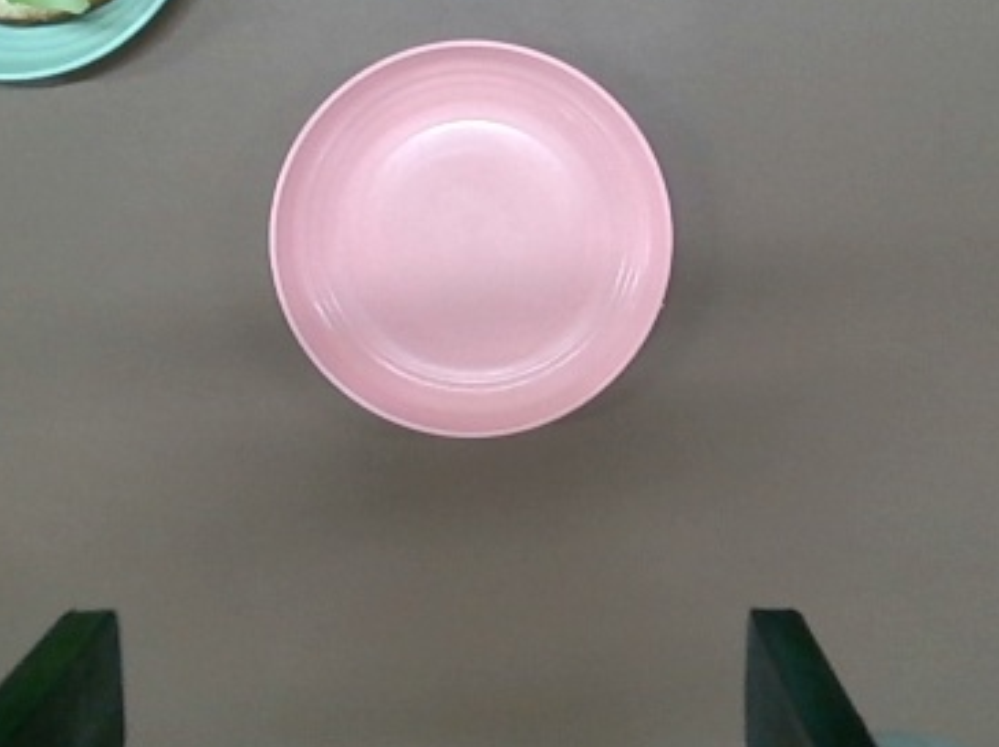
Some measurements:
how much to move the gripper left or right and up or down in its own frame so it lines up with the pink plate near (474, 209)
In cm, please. left 1 centimeter / up 4 centimeters
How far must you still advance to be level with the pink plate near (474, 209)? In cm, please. 38 centimeters
